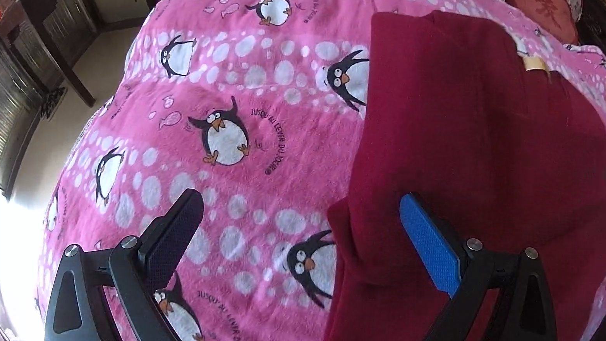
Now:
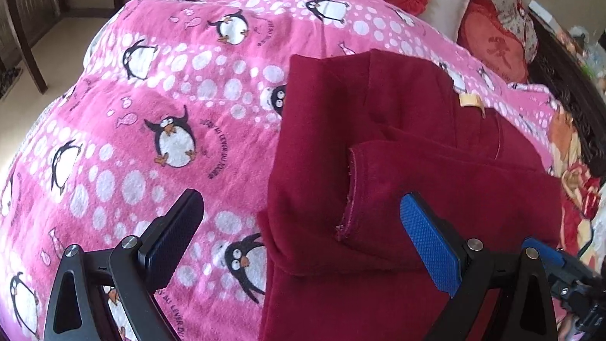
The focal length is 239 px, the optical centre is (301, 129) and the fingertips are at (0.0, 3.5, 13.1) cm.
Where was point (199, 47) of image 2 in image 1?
[240, 33]
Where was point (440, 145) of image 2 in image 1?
[513, 113]
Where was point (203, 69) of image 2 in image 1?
[247, 55]
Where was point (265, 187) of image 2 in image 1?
[331, 178]
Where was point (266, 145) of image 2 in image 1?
[329, 130]
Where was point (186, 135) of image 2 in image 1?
[237, 129]
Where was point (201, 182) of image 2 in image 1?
[258, 179]
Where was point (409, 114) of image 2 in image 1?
[481, 81]
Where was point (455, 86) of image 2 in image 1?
[517, 49]
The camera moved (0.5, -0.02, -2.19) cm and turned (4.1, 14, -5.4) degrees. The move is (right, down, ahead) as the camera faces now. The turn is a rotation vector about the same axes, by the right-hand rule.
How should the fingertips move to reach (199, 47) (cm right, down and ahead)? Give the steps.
In image 1: (240, 33)
Lens distortion: too large to triangulate
Depth ≈ 21.8 cm
Right of the camera ≈ -10.4 cm
Down from the camera ≈ -8.4 cm
From the fingertips = (right, down, depth) - fingertips = (-10.4, -8.4, 21.8) - (0.0, 3.5, 13.1) = (-10.4, -11.9, 8.7) cm
Would the fingertips close on that exact spot? no
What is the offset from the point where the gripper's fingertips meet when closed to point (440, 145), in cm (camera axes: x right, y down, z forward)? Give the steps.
In image 1: (513, 113)
Lens distortion: too large to triangulate
Depth ≈ 19.3 cm
Right of the camera ≈ 12.8 cm
Down from the camera ≈ 1.5 cm
From the fingertips = (right, down, depth) - fingertips = (12.8, 1.5, 19.3) - (0.0, 3.5, 13.1) = (12.8, -2.0, 6.2) cm
Would the fingertips close on that exact spot? no
